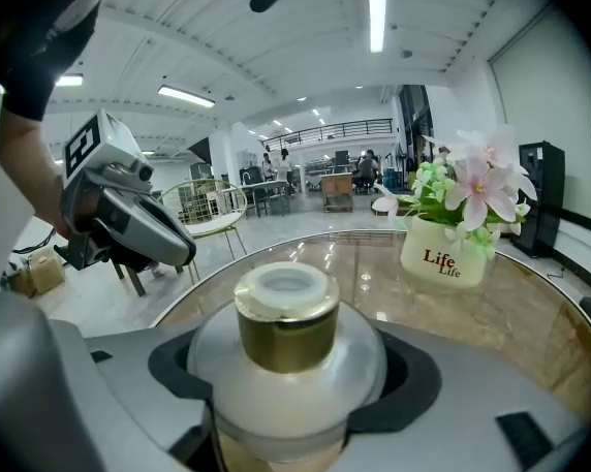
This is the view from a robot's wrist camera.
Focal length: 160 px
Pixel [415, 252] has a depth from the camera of 20cm.
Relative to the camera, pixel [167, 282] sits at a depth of 117cm.
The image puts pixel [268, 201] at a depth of 432cm.
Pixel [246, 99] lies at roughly 298cm from the camera.
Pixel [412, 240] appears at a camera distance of 20cm.
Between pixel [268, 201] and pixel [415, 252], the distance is 434cm.
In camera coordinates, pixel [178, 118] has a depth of 281cm.
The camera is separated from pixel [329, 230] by 212cm.
